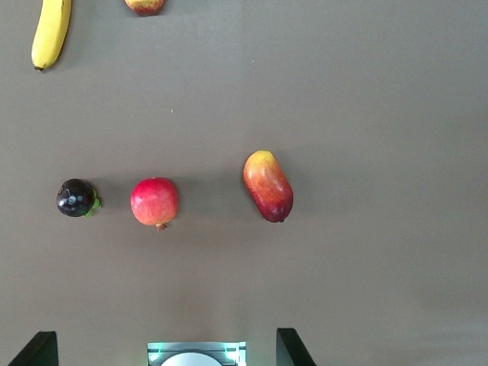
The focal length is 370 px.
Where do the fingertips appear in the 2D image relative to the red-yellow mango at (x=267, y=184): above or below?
In the 2D image, the fingertips are below the red-yellow mango at (x=267, y=184).
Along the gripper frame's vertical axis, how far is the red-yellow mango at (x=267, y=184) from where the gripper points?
For the arm to point straight at the red-yellow mango at (x=267, y=184), its up/down shift in the end effector's frame is 4.7 cm up.
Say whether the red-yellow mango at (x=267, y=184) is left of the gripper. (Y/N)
N
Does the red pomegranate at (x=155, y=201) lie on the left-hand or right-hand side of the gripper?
To line up with the red pomegranate at (x=155, y=201), the gripper must shift left.
